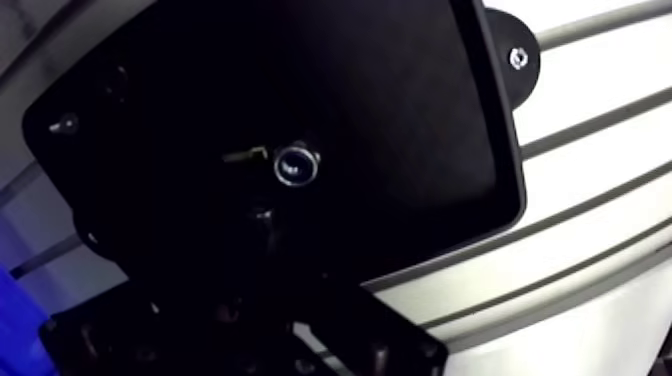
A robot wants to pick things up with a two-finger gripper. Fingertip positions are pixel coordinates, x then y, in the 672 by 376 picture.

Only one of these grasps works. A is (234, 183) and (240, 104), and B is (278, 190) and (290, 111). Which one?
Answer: B

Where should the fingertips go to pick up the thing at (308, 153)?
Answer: [[267, 214], [318, 82]]

